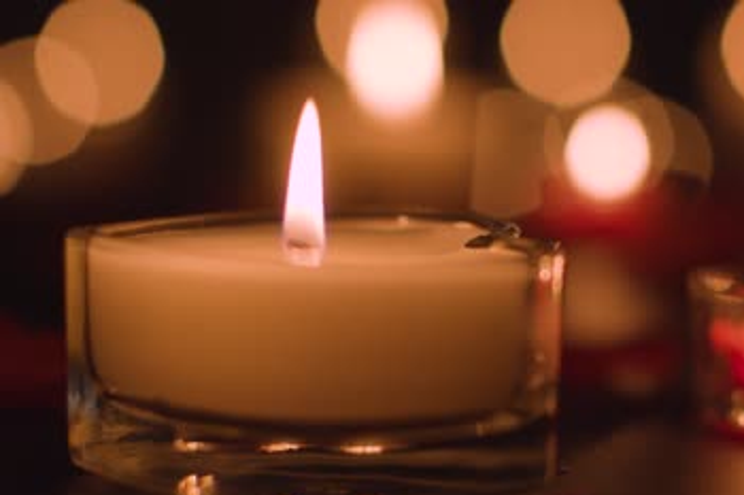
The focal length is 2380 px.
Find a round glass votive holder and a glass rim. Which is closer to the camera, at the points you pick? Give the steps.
Round glass votive holder: at (313, 357), depth ~ 28.0 cm
Glass rim: at (241, 217), depth ~ 31.8 cm
Compare the depths: 28.0 < 31.8
Closer: round glass votive holder
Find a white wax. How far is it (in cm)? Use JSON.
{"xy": [311, 321], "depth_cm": 27.9}
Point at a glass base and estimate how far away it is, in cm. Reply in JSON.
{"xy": [307, 457], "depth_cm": 28.1}
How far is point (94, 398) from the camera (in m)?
0.292
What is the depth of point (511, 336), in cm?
28.9
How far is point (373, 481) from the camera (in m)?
0.281
